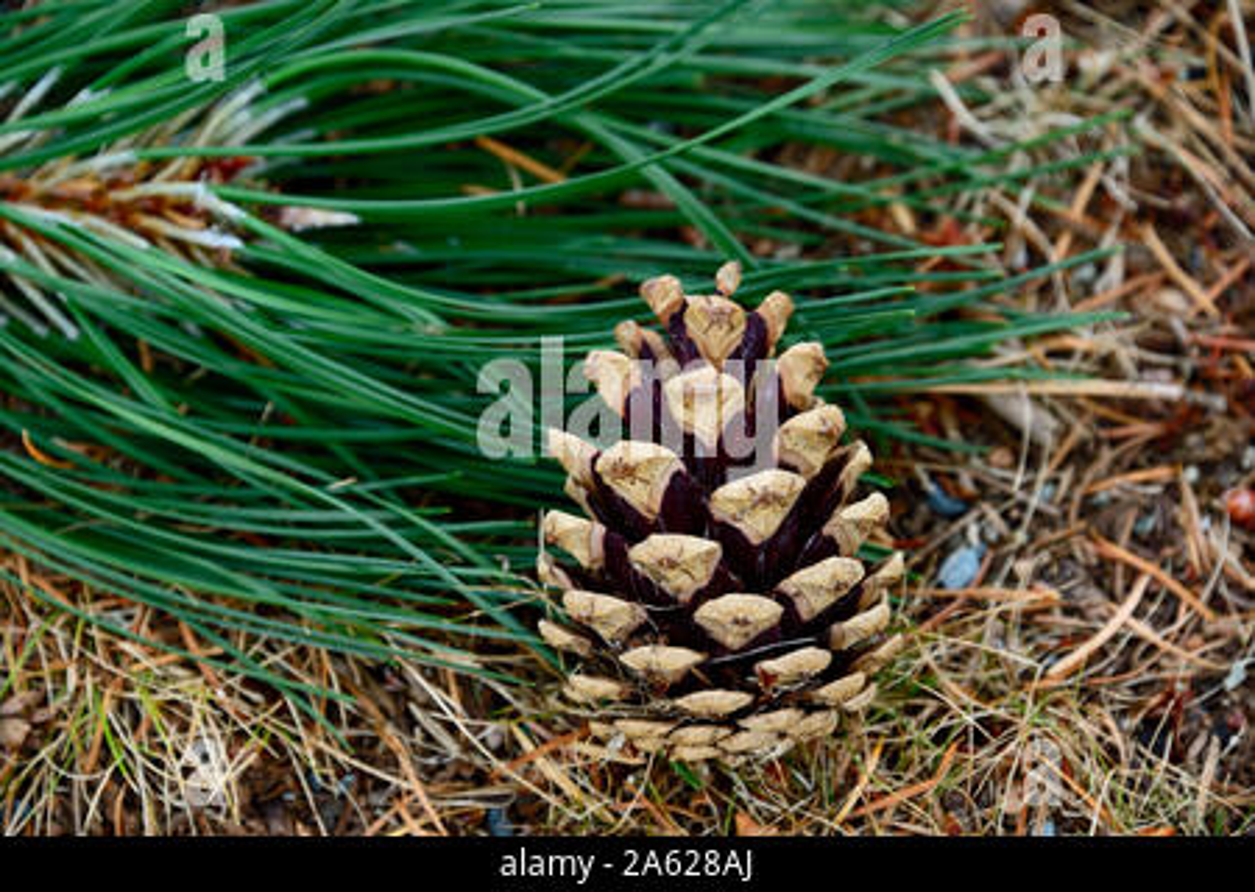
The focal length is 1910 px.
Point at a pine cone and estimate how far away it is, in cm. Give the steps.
Position in the image: (718, 539)
Opposite edges: (718, 277), (729, 756)
Size in the image = √((729 − 718)² + (756 − 277)²) = 479 px
Physical size ≈ 6.2 cm
Distance from the camera = focal length × physical size / size in the image = 1910 × 6.2 / 479 = 24.7 cm
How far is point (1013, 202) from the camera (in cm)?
31.7
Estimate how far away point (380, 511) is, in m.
0.28
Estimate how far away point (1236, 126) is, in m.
0.31
